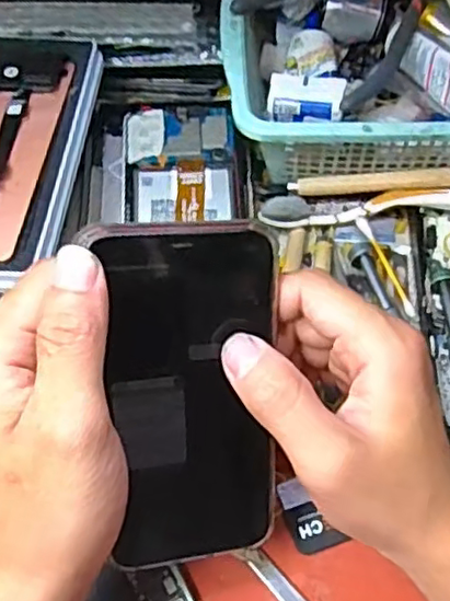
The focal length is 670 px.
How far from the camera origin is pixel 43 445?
0.222m

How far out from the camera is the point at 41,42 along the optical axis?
447 millimetres

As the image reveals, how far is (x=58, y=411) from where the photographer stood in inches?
8.81

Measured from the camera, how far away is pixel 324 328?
0.874 feet

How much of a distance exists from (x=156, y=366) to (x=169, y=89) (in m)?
0.286

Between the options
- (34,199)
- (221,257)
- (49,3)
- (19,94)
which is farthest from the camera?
(49,3)

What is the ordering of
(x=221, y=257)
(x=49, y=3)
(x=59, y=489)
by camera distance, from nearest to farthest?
(x=59, y=489) < (x=221, y=257) < (x=49, y=3)

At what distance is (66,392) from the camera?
0.226 meters

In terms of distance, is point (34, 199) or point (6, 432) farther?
point (34, 199)

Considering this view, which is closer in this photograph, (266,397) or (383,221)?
(266,397)

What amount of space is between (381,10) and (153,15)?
0.148 m

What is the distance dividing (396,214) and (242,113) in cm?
11.9

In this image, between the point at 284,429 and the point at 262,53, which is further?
the point at 262,53

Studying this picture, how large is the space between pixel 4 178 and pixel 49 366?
0.638 feet

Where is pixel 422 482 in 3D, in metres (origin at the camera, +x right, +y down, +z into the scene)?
(0.075, 0.070, 0.246)

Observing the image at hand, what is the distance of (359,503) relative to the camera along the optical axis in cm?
23.9

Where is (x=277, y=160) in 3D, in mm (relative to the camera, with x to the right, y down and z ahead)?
(35, -89, 448)

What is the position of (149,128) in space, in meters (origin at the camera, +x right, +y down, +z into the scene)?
(-0.047, -0.108, 0.455)

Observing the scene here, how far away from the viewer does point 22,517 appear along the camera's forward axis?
0.740 ft

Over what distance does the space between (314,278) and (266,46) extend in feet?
0.885

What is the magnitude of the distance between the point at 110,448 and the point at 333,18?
0.345 m

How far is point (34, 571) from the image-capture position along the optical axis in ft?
0.747

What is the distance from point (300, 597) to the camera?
320 mm
